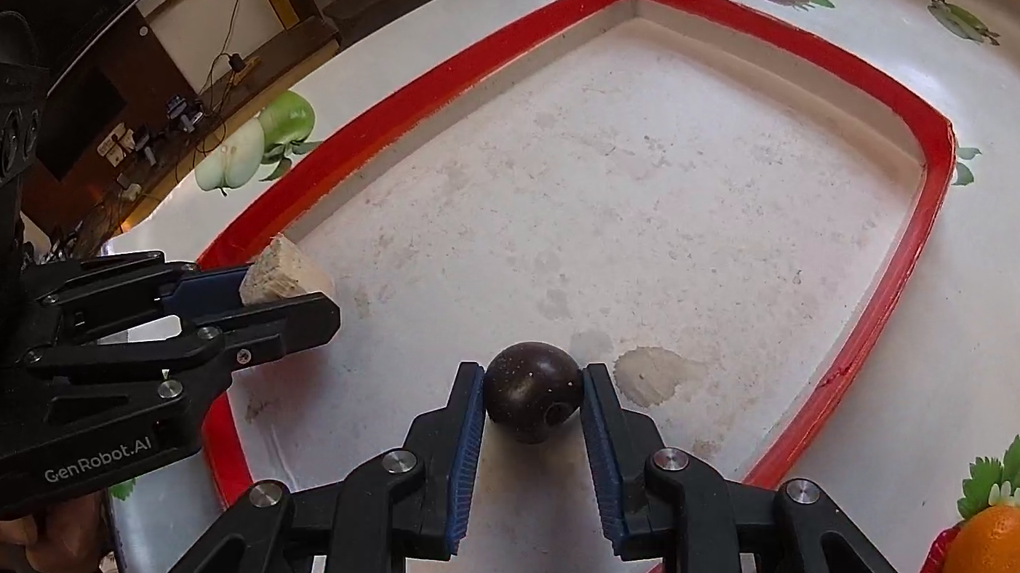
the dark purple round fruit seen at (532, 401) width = 2.7cm.
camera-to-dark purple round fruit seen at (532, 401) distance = 11.0cm.
